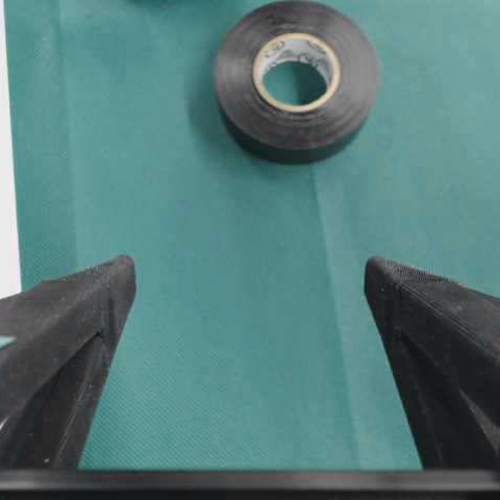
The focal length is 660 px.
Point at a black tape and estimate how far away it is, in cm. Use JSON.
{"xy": [282, 135], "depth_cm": 27.7}
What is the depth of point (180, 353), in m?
0.272
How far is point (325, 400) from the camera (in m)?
0.266
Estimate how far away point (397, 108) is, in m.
0.299
